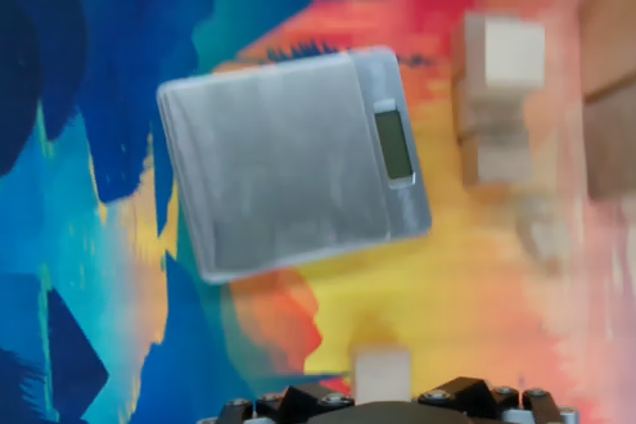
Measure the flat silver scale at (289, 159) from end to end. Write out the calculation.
Physical size ≈ 12.6 cm
Edge pixels: (179, 186), (412, 134)
Apparent size = sqrt((412 - 179)^2 + (186 - 134)^2) = 239 px
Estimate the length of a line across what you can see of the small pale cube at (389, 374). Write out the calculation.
Physical size ≈ 2.9 cm
Edge pixels: (353, 374), (410, 374)
Apparent size = 410 - 353 = 57 px
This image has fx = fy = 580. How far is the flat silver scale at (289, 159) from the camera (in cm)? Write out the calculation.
Depth = focal length * physical size / apparent size = 580 * 12.6 / 239 = 30.6 cm
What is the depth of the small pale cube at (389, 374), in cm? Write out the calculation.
Depth = focal length * physical size / apparent size = 580 * 2.9 / 57 = 29.5 cm
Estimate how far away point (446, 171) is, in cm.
33.5
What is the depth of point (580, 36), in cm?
34.9
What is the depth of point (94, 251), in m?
0.302
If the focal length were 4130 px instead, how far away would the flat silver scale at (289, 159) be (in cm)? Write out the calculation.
Depth = focal length * physical size / apparent size = 4130 * 12.6 / 239 = 217.7 cm
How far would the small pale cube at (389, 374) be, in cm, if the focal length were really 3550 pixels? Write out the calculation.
Depth = focal length * physical size / apparent size = 3550 * 2.9 / 57 = 180.6 cm
